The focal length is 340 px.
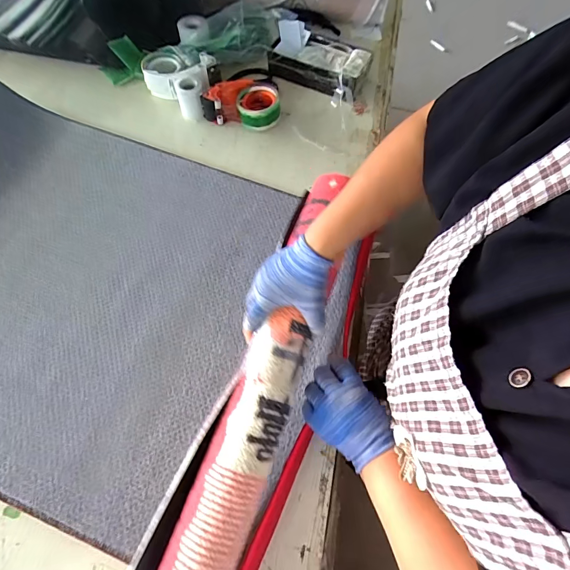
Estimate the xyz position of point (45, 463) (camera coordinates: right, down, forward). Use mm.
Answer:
(-306, 227, 430)

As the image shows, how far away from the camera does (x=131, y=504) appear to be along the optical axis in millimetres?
419

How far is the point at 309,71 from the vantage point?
2.219ft

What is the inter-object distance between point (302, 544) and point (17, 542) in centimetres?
34.0

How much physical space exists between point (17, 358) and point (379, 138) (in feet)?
2.379

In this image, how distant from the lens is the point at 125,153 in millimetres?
637

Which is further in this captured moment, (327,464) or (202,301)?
(202,301)

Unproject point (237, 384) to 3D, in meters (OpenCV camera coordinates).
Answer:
(-0.057, 0.121, 0.411)

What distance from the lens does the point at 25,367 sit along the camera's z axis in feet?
1.558

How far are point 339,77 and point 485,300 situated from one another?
1.979ft

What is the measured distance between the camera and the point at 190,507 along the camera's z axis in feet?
1.183

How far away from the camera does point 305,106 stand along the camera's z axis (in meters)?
0.703

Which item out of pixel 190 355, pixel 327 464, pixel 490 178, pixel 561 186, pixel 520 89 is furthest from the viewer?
pixel 190 355

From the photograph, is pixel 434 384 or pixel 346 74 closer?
pixel 434 384

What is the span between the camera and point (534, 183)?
0.694 ft

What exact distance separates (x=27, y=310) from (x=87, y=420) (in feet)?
0.643

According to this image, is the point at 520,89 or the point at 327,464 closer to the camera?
the point at 520,89

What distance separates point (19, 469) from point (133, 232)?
36.4 cm

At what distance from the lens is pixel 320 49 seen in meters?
0.696

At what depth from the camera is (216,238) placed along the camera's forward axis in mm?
584

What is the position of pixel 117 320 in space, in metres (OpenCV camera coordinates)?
(-0.255, 0.054, 0.515)

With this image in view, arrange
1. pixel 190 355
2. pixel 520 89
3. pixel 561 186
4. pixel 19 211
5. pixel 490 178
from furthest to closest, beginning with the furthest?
pixel 19 211, pixel 190 355, pixel 490 178, pixel 520 89, pixel 561 186

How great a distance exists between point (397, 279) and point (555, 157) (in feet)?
4.214
